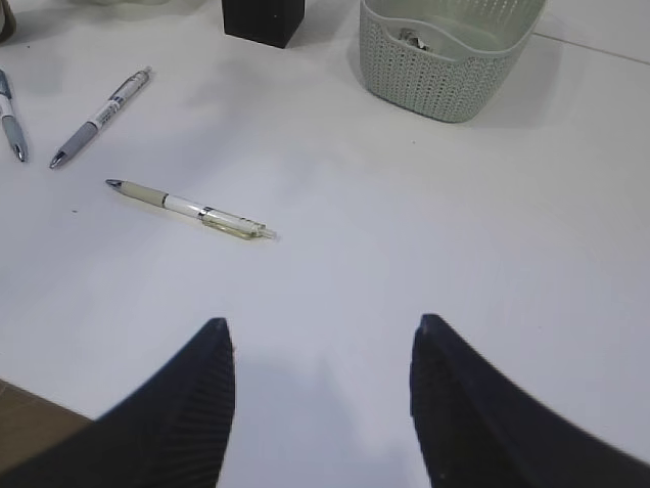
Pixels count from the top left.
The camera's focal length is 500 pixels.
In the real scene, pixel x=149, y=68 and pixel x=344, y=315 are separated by 33.4 cm, point to point.
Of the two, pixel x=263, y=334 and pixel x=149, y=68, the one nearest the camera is pixel x=263, y=334.
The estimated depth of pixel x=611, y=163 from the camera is 48.0 cm.
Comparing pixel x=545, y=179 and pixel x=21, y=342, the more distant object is pixel x=545, y=179.
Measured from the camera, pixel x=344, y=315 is 36.9 cm away.
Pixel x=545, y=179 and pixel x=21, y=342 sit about 44.1 cm from each other.
